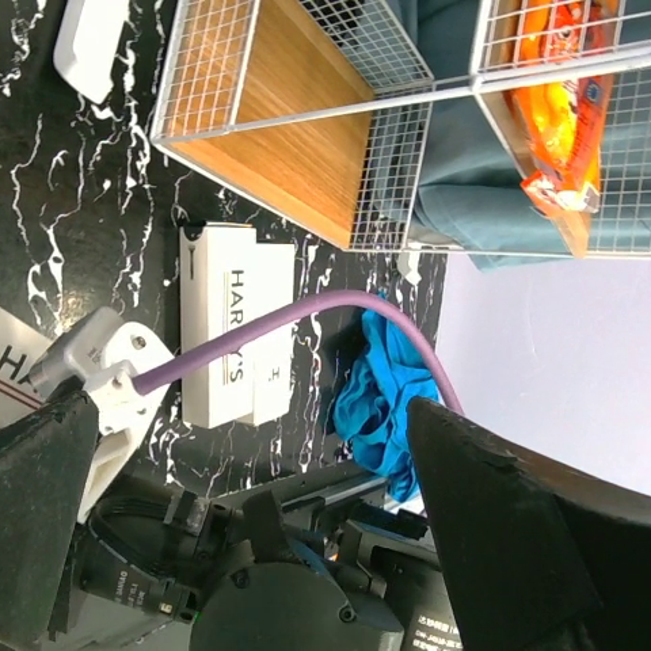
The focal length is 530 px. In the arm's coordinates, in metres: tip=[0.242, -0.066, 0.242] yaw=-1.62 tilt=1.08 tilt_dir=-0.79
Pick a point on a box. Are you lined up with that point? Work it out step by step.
Box: pixel (219, 288)
Spot straight below the gripper: (118, 366)
Offset right in the picture ≈ 0.200 m
Offset up in the picture ≈ 0.010 m
Picture right, in the arm's axes = (cos(yaw), sin(yaw)) = (cos(-1.62), sin(-1.62)) = (-0.049, -0.999)
Picture up, in the arm's axes = (-sin(yaw), cos(yaw)) = (0.999, -0.049)
Move = offset right · picture right + offset up · picture up = 0.200 · (-0.049, -0.999) + 0.010 · (0.999, -0.049) = (0.000, -0.200) m
New position = tip + move = (0.242, -0.066) + (0.000, -0.200) = (0.242, -0.266) m
Distance to move = √(0.000² + (-0.200)²) = 0.200 m
Lined up (within 0.02 m)? 0.200 ≥ 0.02, so no
